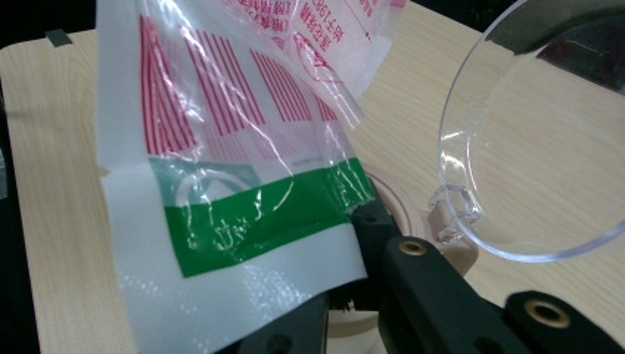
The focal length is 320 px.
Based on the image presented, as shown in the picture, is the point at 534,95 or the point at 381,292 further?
the point at 534,95

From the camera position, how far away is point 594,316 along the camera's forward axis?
20.5 centimetres

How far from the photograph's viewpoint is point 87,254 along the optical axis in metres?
0.216

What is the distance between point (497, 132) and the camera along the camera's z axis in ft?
0.411

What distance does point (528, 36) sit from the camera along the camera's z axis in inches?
4.22

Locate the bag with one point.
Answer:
[243,221]

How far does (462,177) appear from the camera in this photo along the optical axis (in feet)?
0.417

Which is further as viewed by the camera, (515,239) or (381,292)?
(515,239)

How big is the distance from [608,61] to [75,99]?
1.345ft

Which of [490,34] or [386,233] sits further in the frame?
[490,34]

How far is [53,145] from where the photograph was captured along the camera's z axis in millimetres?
284

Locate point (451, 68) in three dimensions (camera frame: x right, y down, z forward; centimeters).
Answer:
(18.1, -14.0, 41.2)

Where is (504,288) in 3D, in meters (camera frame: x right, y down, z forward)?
(0.130, 0.075, 0.214)

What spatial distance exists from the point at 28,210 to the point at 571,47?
331mm

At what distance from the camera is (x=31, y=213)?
0.236 metres

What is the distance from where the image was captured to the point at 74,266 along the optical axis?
0.689 ft

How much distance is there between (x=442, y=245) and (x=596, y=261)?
186mm

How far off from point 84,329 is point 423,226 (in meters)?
0.198
